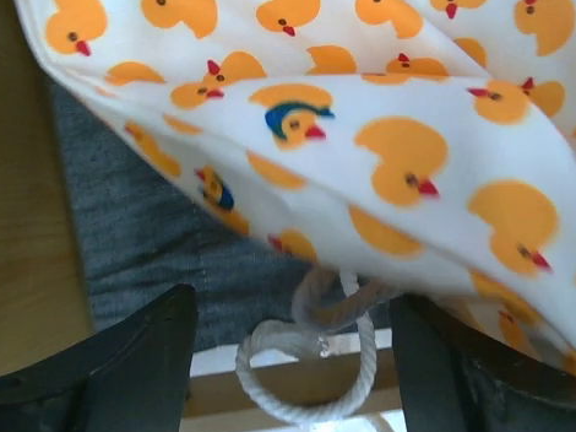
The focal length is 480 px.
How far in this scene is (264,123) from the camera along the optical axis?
86 millimetres

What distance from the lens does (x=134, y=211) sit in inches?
7.88

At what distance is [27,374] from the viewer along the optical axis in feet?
0.257

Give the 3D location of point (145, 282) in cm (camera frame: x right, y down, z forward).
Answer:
(-6.0, 2.8, 20.0)

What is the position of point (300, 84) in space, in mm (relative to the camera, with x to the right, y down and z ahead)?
(2, -24, 89)

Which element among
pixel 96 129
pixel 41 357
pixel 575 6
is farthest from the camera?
pixel 96 129

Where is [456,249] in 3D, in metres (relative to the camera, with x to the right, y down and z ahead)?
(0.027, 0.005, 0.077)

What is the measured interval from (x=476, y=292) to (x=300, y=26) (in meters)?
0.079

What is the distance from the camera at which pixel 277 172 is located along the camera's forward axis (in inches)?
3.30

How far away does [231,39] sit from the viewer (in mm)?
122

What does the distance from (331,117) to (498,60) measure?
0.068 metres

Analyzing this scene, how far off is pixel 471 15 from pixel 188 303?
0.353 feet

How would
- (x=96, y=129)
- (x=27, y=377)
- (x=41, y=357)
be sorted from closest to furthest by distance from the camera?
(x=27, y=377) → (x=41, y=357) → (x=96, y=129)

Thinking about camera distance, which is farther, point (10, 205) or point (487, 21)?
point (10, 205)

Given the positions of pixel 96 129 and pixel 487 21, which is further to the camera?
pixel 96 129

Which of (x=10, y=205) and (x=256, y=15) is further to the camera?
(x=10, y=205)

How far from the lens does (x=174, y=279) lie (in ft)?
0.665

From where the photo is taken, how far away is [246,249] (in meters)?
0.208

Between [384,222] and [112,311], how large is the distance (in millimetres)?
155

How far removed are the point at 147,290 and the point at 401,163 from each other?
0.487 feet

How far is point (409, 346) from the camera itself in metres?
0.121

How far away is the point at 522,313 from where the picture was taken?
0.260 feet

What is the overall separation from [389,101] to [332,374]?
14.7 centimetres
